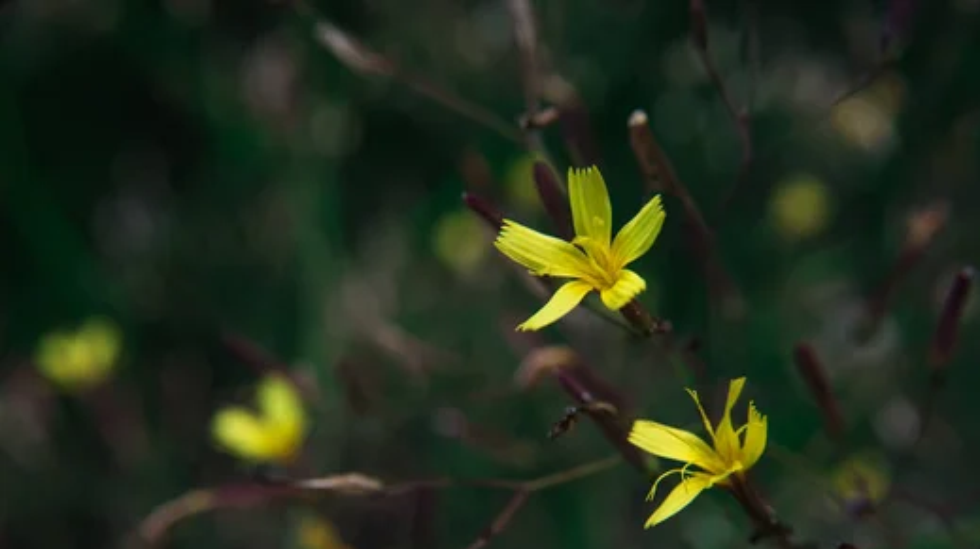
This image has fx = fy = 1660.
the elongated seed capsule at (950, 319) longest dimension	1.1 cm
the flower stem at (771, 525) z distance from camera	15.3 cm
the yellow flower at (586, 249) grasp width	1.7 cm
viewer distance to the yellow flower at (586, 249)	14.9 cm
